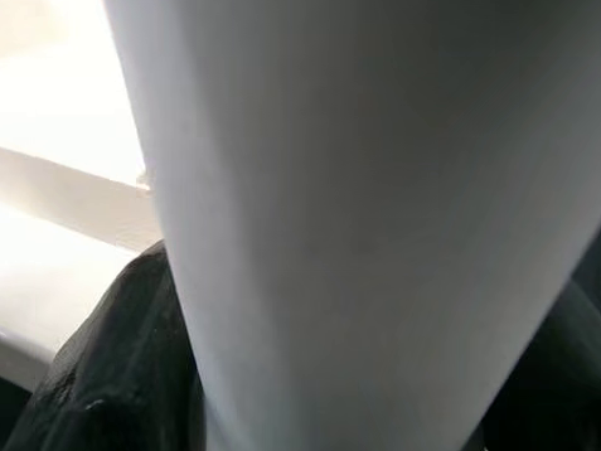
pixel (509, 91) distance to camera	4 centimeters.
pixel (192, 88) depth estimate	5 centimeters.
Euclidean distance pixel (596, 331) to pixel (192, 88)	5 centimeters.
